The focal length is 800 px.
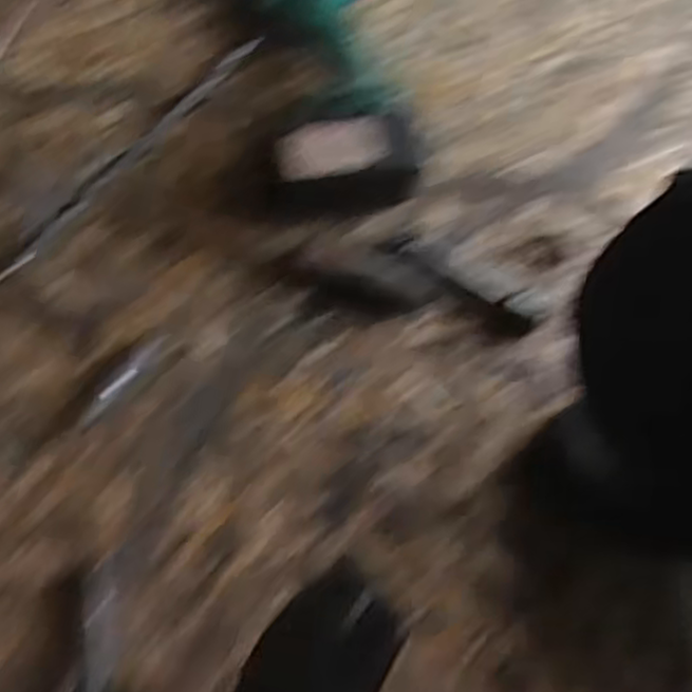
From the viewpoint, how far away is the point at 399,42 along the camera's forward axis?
71.0 cm

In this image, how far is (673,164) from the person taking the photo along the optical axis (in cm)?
72.2

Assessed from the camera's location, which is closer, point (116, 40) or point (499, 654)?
point (499, 654)

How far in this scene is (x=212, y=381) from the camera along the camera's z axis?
0.60 m

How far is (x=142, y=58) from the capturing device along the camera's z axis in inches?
25.83

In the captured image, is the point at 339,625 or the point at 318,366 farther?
the point at 318,366

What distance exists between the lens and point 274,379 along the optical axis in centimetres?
61.6

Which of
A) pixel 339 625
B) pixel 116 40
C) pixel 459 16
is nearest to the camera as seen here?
pixel 339 625

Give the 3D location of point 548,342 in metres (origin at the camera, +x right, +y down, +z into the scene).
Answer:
(0.148, -0.007, 0.650)

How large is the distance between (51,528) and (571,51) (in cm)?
59.0

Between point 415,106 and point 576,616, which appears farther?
point 415,106

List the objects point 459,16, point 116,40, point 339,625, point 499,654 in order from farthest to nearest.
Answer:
point 459,16, point 116,40, point 499,654, point 339,625

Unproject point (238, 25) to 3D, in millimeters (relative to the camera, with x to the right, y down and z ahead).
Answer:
(-94, -283, 675)

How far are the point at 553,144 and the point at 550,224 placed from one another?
0.08 metres

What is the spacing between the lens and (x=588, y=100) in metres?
0.72

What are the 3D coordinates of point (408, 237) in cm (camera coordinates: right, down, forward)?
(4.7, -9.0, 65.4)

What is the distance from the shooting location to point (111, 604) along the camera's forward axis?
0.55 meters

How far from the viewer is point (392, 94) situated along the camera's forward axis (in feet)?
2.25

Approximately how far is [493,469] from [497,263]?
0.524 ft

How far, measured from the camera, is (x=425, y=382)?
632 millimetres

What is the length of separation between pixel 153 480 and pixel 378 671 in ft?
0.78

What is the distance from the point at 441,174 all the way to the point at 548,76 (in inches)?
5.59
